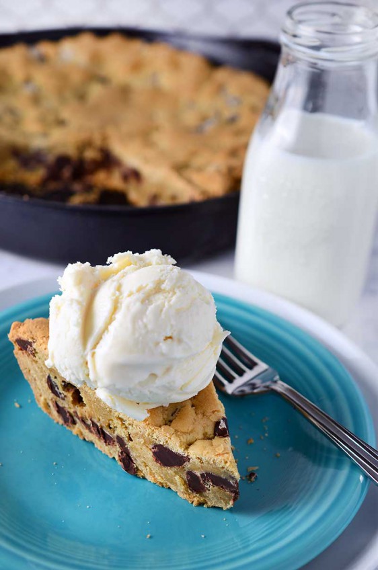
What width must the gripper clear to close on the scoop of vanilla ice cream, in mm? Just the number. 71
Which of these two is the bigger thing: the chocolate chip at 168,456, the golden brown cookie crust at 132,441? golden brown cookie crust
